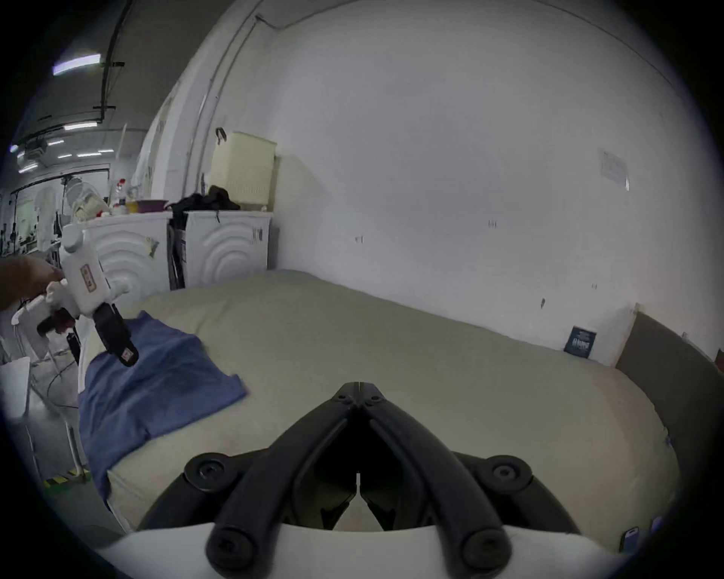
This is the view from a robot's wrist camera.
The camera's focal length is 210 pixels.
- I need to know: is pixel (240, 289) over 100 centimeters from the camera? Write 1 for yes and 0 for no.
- 0
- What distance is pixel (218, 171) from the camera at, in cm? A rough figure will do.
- 97 centimeters.
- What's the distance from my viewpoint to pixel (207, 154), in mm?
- 1264 millimeters.
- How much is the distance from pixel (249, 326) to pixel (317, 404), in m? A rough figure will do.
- 0.35 meters.
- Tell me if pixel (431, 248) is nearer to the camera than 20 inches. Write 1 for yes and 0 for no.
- 0
